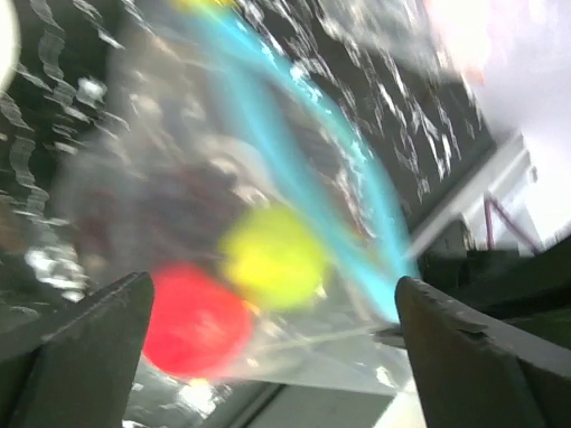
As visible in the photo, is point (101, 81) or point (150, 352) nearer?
point (150, 352)

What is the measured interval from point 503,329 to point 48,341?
0.095m

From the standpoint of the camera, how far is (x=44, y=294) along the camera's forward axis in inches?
12.94

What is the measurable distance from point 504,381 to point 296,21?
0.468 m

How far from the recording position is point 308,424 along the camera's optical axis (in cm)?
44.0

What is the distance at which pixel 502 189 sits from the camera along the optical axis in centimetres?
65.8

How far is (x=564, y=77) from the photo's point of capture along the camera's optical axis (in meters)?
0.587

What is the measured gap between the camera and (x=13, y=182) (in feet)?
1.067

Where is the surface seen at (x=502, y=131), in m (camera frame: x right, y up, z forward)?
(0.333, 0.127, 0.677)

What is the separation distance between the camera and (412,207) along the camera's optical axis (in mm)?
554

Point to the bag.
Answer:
[199, 212]

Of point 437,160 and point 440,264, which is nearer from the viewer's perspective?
point 440,264

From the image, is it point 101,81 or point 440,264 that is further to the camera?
point 440,264

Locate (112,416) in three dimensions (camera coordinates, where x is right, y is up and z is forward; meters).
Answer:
(-0.047, -0.054, 0.114)

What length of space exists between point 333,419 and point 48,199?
0.350 metres

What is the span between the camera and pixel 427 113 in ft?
1.911

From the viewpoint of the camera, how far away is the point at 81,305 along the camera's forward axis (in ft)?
0.346

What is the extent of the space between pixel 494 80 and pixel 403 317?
1.990ft
